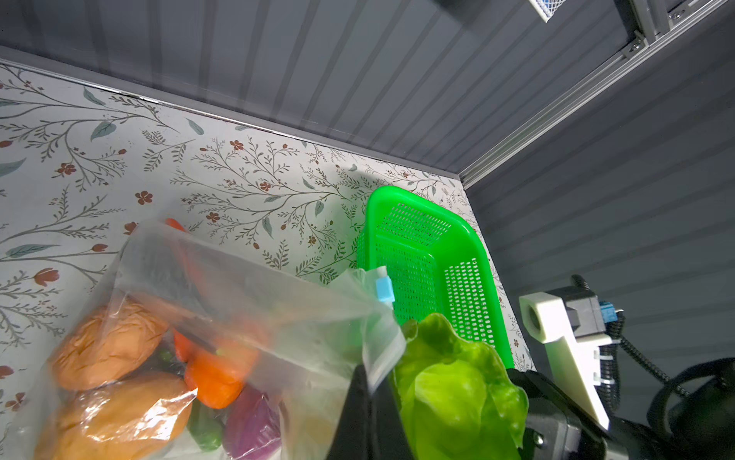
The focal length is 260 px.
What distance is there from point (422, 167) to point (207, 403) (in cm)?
62.0

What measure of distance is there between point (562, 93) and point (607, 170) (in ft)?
0.62

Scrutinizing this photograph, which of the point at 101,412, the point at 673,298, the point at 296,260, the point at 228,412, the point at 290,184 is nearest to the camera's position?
the point at 101,412

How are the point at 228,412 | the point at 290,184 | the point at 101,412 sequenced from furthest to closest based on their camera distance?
the point at 290,184
the point at 228,412
the point at 101,412

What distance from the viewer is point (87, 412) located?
172 mm

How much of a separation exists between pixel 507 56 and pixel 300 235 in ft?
1.58

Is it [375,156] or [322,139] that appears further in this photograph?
[375,156]

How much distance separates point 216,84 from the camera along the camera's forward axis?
41.5 centimetres

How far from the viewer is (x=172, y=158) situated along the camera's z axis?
349mm

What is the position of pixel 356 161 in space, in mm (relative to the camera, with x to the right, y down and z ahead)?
(-24, -134, 552)

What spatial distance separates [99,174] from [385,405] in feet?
1.30

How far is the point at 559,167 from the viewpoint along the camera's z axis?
62.4 cm

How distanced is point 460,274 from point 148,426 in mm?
474

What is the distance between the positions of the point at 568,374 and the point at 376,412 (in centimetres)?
20.1

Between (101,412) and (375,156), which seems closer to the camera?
(101,412)

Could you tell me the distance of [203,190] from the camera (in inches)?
13.95

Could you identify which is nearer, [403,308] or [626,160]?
[403,308]

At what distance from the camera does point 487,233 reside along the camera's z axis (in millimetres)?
767

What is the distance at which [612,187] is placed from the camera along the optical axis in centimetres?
54.5

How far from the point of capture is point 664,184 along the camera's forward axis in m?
0.49

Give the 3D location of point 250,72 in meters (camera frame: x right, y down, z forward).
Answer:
(-0.182, -0.231, 0.409)

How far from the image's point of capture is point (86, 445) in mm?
168

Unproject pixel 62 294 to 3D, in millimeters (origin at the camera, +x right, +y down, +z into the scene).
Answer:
(-286, 56, 244)
